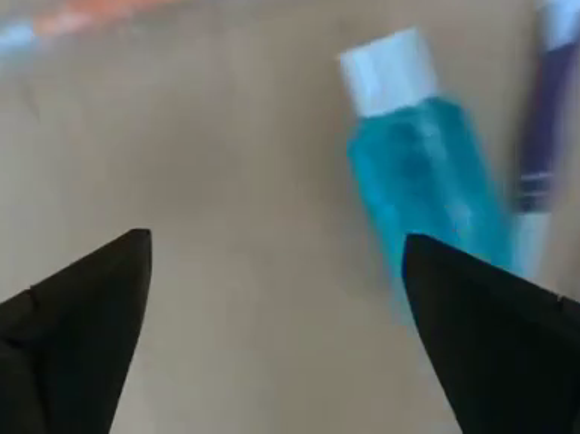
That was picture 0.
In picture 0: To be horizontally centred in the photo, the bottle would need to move left.
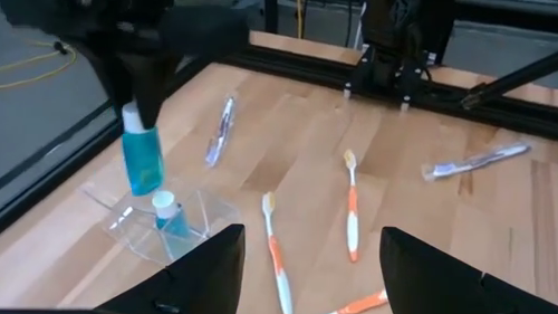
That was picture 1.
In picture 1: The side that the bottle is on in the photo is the left.
